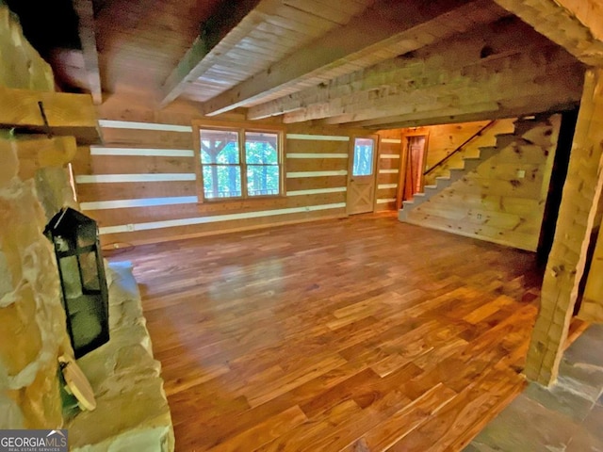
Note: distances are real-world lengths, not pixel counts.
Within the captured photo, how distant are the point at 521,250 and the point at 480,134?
2.97m

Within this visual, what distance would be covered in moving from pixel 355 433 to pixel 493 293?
7.71 ft

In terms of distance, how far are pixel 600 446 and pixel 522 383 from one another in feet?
1.34

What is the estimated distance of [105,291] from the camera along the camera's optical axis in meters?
1.71

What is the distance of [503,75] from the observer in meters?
2.30

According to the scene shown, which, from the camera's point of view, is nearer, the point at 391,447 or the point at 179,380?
the point at 391,447

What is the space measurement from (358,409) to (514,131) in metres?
5.01

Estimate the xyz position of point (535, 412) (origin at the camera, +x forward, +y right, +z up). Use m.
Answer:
(1.59, 1.30, -1.04)

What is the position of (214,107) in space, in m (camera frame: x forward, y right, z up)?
(4.10, -1.25, 1.69)

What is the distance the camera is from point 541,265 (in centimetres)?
390

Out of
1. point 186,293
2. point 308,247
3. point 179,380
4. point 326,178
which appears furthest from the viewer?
point 326,178

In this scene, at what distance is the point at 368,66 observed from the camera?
2.42 metres

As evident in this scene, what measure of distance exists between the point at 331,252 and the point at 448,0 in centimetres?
318

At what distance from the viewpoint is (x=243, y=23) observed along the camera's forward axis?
4.66 ft

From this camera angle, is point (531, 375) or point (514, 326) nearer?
point (531, 375)

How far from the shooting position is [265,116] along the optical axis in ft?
14.6

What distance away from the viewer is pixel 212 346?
2.10 m

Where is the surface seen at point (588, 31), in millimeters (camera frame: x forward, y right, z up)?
(1080, 1082, 734)

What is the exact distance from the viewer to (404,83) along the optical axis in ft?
7.86

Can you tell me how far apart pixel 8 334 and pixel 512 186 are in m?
5.72

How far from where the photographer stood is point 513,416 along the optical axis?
156 centimetres

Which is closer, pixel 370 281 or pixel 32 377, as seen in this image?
pixel 32 377

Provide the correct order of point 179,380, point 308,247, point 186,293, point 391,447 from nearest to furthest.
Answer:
point 391,447, point 179,380, point 186,293, point 308,247
